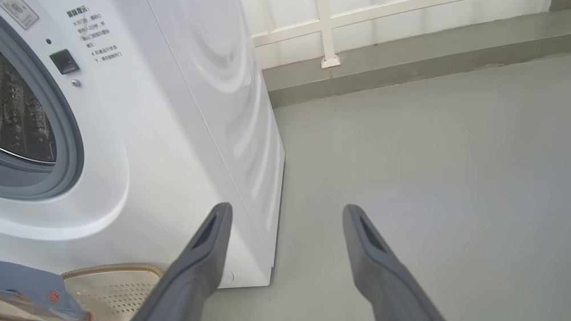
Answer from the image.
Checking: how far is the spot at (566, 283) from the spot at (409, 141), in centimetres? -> 39.6
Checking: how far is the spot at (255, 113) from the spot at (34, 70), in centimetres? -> 33.5
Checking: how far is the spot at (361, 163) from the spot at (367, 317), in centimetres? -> 35.4
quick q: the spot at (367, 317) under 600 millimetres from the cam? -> yes
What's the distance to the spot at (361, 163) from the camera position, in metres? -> 0.682
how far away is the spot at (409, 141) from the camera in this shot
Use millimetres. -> 697
